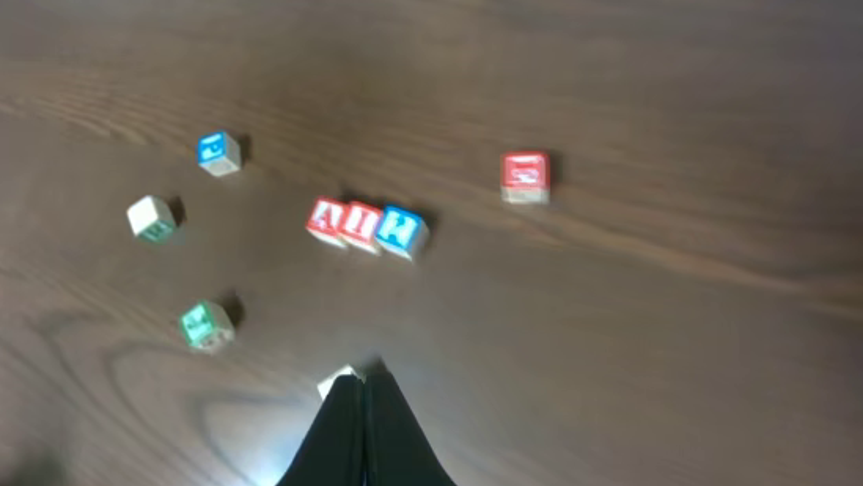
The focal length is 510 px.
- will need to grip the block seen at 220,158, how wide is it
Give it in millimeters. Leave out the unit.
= 39
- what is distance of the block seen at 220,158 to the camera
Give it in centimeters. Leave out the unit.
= 48.5
